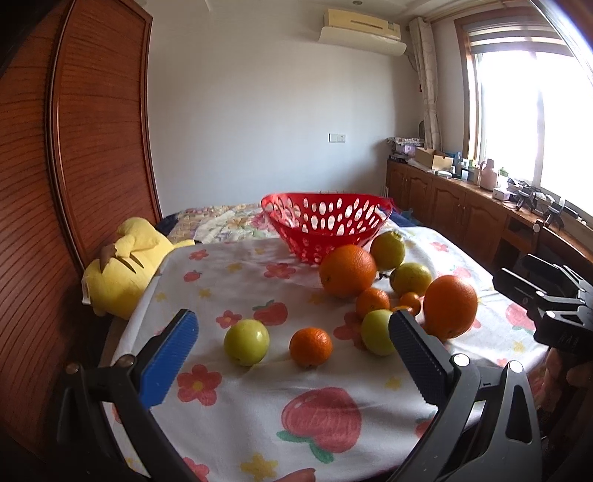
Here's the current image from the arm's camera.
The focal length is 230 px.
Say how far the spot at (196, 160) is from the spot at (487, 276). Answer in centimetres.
228.3
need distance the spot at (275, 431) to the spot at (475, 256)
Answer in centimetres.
160.8
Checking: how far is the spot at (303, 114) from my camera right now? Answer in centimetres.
189.2
